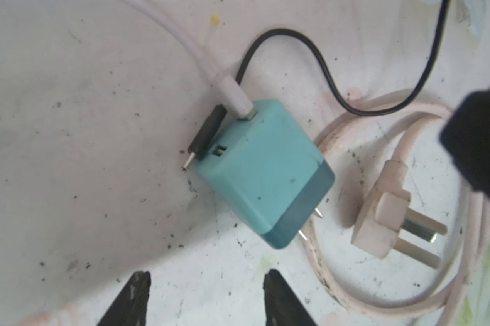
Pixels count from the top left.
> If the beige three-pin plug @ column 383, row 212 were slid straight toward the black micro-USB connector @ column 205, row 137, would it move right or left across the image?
Left.
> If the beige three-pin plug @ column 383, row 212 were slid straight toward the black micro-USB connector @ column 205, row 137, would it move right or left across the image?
Left.
